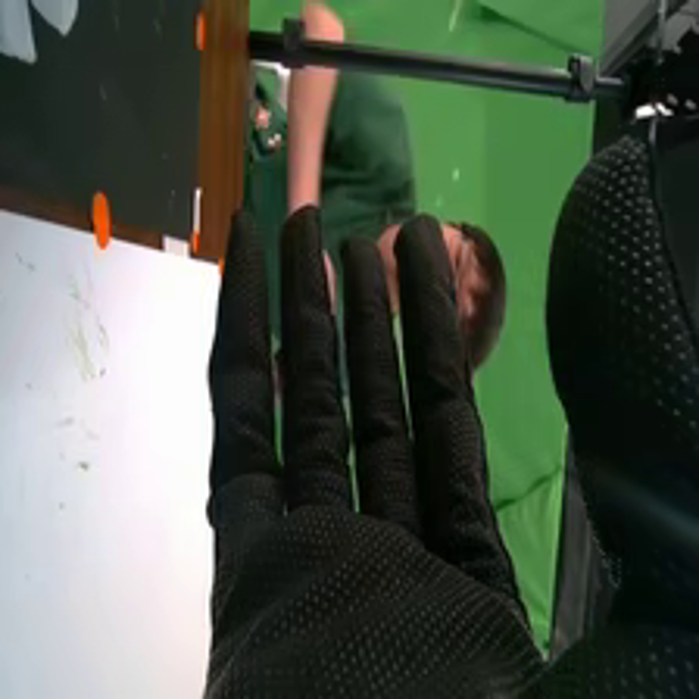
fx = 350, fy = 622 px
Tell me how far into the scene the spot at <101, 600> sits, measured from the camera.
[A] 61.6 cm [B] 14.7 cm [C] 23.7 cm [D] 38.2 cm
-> C
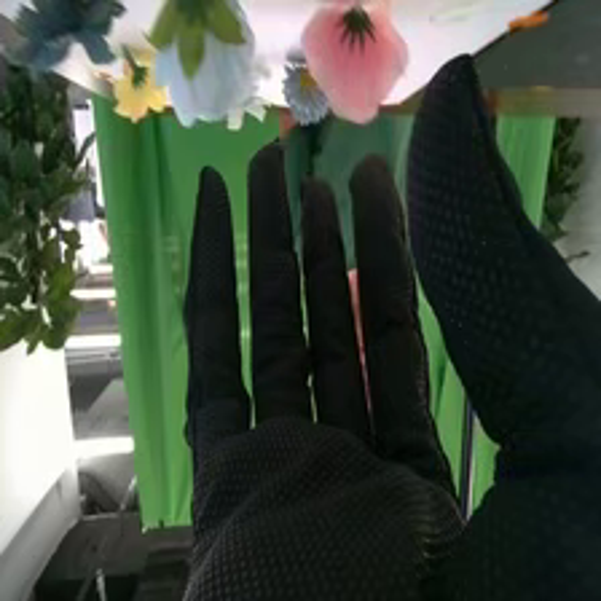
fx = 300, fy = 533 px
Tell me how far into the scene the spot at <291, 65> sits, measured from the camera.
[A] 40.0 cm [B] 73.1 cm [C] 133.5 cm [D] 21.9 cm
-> D
